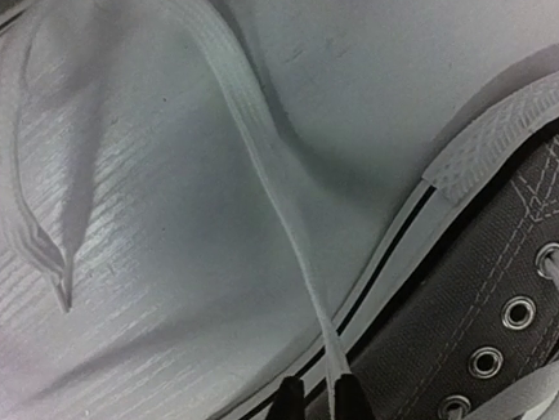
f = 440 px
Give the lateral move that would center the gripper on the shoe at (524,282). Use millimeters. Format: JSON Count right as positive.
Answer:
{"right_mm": 51}
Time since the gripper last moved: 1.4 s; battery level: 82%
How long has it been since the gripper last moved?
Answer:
It has been 1.4 s since the gripper last moved.
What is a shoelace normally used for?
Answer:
Fastening a shoe on the foot.
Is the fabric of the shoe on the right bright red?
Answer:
No, it's dark grey.
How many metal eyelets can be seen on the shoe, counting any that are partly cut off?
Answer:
Four metal eyelets can be seen.
